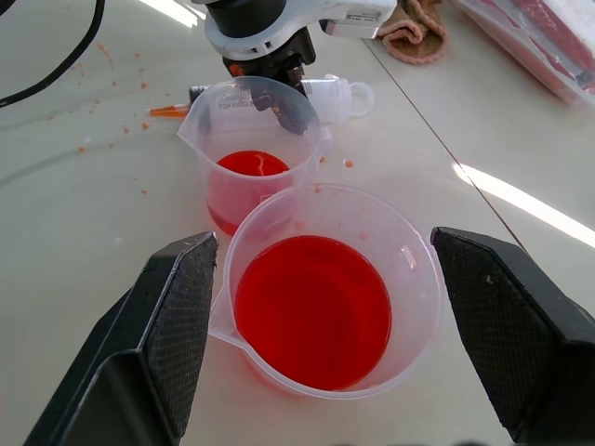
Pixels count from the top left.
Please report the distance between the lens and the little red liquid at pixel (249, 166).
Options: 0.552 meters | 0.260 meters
0.260 meters
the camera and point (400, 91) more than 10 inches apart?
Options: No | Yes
Yes
